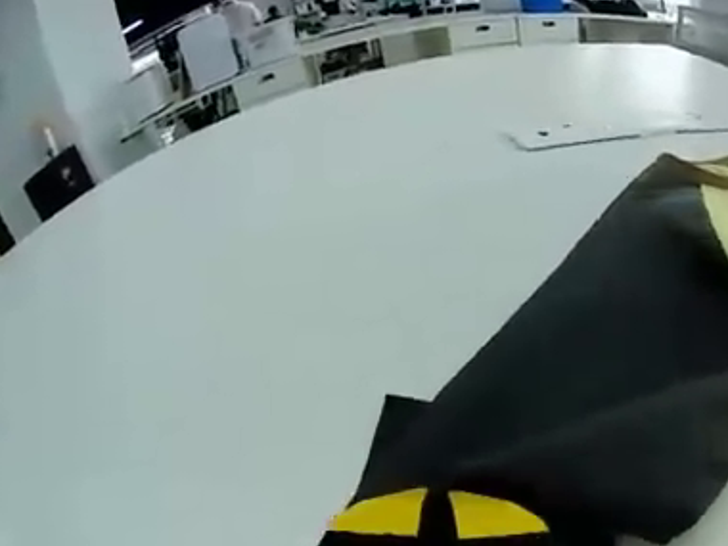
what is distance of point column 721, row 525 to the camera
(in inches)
That's 3.1 inches.
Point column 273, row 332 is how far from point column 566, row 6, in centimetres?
roughly 276.5 centimetres
